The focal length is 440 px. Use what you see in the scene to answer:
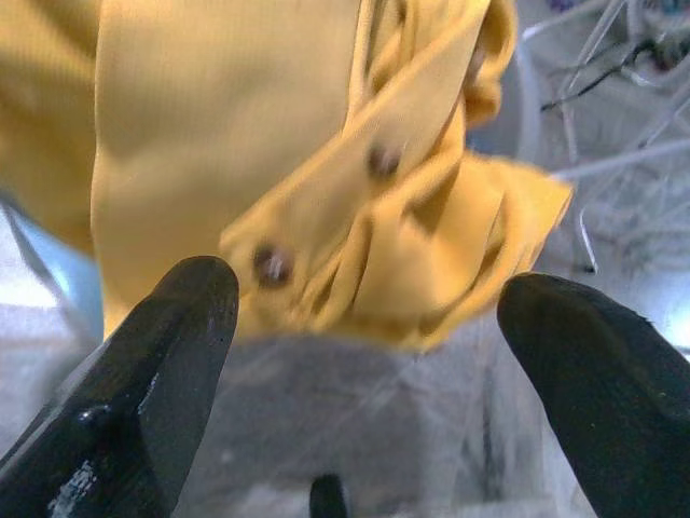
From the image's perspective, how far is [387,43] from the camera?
0.126 meters

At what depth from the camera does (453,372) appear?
0.896 meters

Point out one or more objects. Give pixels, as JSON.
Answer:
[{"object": "yellow shirt", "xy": [323, 163]}]

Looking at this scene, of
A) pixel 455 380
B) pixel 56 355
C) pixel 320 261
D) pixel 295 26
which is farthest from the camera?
pixel 455 380

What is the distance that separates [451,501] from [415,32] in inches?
35.64

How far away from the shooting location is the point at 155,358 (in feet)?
0.203

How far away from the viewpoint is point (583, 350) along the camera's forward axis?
74 mm

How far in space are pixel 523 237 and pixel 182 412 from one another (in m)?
0.122

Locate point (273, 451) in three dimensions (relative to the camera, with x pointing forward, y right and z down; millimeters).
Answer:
(722, -123, 318)

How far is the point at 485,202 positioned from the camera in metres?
0.143

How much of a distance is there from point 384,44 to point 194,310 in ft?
0.309

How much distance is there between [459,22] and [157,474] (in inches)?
5.30

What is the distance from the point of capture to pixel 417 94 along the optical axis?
12.6 cm

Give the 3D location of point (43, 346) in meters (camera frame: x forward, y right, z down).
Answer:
(0.634, -0.441, 0.128)

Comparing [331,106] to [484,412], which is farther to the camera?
[484,412]

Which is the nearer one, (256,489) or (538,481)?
(256,489)

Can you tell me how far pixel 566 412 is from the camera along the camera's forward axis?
0.079 metres

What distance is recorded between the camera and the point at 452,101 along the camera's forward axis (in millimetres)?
133
